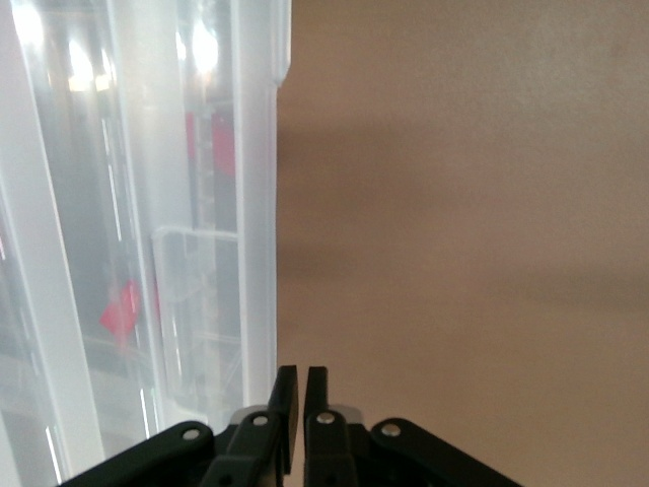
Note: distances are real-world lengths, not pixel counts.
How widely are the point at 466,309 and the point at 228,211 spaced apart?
0.205m

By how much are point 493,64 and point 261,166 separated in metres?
0.181

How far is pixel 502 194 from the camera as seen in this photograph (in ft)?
0.932

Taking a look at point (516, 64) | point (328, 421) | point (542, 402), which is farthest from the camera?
point (542, 402)

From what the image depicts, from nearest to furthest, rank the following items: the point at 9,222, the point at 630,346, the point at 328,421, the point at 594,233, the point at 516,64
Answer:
the point at 328,421 → the point at 9,222 → the point at 516,64 → the point at 594,233 → the point at 630,346

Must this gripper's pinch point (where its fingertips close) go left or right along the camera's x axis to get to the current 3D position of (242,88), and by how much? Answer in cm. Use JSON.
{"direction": "left", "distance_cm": 2.6}

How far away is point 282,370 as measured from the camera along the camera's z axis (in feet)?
0.508

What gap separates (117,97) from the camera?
9.18 inches

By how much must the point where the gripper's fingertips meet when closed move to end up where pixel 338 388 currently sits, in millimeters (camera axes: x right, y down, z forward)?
(21, 75, 205)

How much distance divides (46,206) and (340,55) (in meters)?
0.213

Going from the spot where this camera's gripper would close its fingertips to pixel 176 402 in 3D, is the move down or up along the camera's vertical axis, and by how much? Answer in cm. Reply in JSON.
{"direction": "down", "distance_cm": 5.5}

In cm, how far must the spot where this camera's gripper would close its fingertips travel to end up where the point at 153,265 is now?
15.4

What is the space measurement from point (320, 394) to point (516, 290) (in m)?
0.227

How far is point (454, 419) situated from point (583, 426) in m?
0.105

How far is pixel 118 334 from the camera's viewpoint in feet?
0.900

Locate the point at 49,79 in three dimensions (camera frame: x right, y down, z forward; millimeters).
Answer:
(-159, -95, 222)

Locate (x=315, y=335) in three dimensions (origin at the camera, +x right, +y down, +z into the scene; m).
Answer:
(-0.010, 0.082, 0.355)

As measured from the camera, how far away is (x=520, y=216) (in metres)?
0.287

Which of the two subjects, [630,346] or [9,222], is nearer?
[9,222]

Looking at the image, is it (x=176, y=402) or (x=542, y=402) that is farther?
(x=542, y=402)

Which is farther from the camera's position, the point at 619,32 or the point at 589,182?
the point at 589,182

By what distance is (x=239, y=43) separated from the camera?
0.168 m

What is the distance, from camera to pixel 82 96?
230 mm

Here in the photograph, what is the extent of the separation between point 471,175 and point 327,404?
0.701 ft

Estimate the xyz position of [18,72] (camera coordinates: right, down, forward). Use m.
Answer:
(-0.168, -0.094, 0.213)

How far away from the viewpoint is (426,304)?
32.5 cm

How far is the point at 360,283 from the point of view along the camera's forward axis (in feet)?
1.083
